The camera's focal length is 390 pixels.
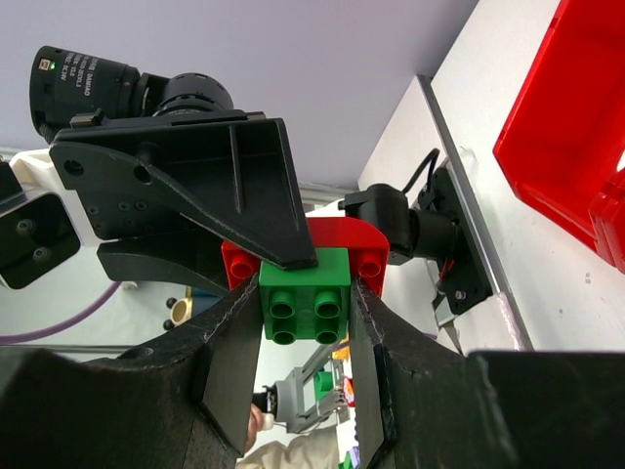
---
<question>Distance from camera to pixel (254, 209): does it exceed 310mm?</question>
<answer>no</answer>
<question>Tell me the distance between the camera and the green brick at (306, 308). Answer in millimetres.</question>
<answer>136mm</answer>
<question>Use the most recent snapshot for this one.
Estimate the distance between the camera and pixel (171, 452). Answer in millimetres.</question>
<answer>64mm</answer>
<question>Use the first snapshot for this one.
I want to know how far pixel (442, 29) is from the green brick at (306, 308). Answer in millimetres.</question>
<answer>594mm</answer>
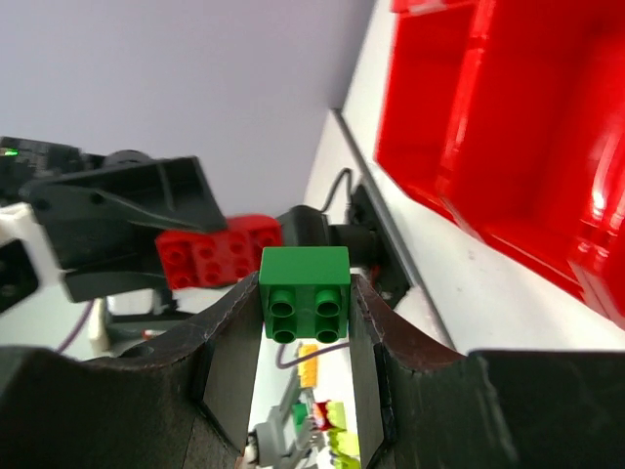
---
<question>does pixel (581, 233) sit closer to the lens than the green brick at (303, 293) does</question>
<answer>no</answer>
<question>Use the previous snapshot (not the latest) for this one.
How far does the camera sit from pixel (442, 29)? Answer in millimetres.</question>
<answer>584mm</answer>
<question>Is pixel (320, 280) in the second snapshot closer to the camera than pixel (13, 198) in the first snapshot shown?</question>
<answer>yes</answer>
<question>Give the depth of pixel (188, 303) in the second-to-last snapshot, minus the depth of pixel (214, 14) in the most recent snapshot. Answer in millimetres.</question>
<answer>1833mm</answer>
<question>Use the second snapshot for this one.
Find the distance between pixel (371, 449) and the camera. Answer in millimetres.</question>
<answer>76mm</answer>
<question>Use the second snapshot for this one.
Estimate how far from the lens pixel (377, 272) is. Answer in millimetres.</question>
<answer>538mm</answer>
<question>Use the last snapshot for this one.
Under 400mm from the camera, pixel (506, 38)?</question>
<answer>yes</answer>
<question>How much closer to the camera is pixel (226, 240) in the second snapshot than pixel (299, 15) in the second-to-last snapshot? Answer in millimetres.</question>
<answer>349mm</answer>
